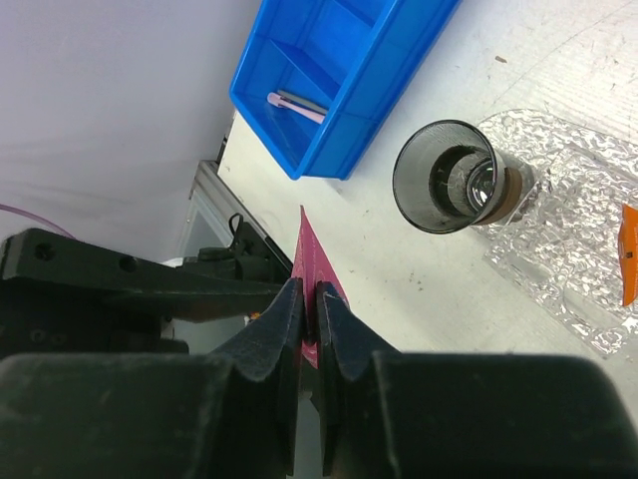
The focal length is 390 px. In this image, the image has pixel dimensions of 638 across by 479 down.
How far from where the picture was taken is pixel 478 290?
0.381m

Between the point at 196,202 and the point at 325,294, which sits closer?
the point at 325,294

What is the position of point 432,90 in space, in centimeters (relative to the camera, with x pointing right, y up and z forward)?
(12.1, 15.5, 41.0)

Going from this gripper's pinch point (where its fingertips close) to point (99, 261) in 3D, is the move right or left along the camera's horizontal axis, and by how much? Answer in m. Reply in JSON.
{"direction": "left", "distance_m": 0.092}

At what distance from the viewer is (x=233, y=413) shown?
0.042 m

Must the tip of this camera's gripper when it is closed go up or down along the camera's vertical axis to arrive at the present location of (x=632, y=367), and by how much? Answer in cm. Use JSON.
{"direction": "down", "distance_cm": 8.0}

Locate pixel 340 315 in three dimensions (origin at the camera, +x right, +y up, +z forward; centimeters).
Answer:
(0.6, -2.0, 10.3)

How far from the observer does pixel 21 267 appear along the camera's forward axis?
0.151m

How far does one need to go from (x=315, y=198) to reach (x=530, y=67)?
295 millimetres

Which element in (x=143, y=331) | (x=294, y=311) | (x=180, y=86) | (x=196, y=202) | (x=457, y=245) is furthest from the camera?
(x=196, y=202)

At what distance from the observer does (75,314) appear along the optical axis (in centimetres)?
17.3

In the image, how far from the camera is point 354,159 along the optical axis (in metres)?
0.481

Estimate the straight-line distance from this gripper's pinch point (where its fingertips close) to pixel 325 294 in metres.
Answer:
0.028

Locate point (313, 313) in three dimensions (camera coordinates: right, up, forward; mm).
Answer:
(-1, -24, 126)

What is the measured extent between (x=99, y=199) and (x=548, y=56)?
70.7 centimetres

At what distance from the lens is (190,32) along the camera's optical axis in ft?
2.057

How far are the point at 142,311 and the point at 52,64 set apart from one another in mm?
535

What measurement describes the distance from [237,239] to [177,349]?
1.517 ft

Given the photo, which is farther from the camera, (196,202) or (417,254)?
(196,202)

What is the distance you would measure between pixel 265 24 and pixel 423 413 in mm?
544

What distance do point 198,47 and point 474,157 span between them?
519mm

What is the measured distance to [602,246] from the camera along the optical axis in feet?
0.999

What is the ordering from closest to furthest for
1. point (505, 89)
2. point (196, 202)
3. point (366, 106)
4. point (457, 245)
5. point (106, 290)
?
point (106, 290) → point (505, 89) → point (457, 245) → point (366, 106) → point (196, 202)

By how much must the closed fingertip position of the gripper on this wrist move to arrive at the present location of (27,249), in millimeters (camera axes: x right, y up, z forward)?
(-112, 14, 5)

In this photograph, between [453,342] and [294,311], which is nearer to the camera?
[294,311]

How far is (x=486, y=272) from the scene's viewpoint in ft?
1.228

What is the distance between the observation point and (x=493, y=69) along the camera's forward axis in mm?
362
